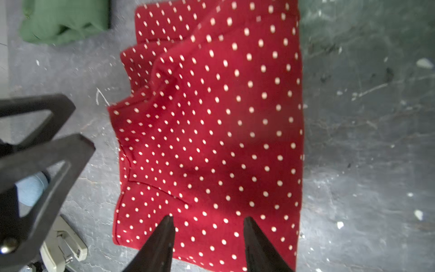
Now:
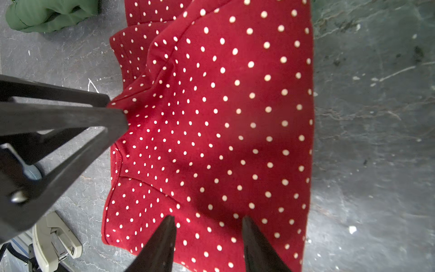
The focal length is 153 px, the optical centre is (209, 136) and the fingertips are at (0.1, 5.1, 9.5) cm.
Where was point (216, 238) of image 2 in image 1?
[221, 234]
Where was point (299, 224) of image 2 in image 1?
[293, 220]
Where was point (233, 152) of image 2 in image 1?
[235, 157]
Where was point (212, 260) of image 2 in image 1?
[217, 254]
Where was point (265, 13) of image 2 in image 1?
[262, 42]
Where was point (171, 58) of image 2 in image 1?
[175, 73]
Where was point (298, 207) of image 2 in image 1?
[291, 204]
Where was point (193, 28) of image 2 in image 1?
[199, 50]
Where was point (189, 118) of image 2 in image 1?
[194, 128]
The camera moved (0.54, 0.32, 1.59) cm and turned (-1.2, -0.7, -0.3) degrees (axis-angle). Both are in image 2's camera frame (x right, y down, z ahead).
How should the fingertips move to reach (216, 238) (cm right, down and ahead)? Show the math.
Same point in image 1: (221, 234)
Lens distortion: small
With the camera's turn undone = (221, 234) rotated by (1.2, 0.7, 0.3) degrees = (222, 230)
Shift in y = 230 - 238 = -8 px, too small to triangulate
Depth by eye ≈ 10.5 cm
Right of the camera ≈ 0.5 cm
Down from the camera ≈ 6.6 cm
Offset = (right, down, depth) - fingertips = (0.5, 6.6, 10.5) - (0.1, 5.1, 9.5) = (0.4, 1.5, 1.0) cm
If I closed now, would that point be between the fingertips? no
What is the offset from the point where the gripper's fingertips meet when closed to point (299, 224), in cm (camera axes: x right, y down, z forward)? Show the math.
Same point in image 1: (293, 220)
Lens distortion: small
With the camera's turn undone = (293, 220) rotated by (1.2, 0.7, 0.3) degrees = (294, 217)
Shift in y = 217 - 224 = -7 px, too small to triangulate
Depth by eye ≈ 9.6 cm
Right of the camera ≈ 5.7 cm
Down from the camera ≈ 5.2 cm
Offset = (right, down, depth) - fingertips = (5.7, 5.2, 9.6) - (0.1, 5.1, 9.5) = (5.6, 0.1, 0.1) cm
If I closed now, would that point be between the fingertips? no
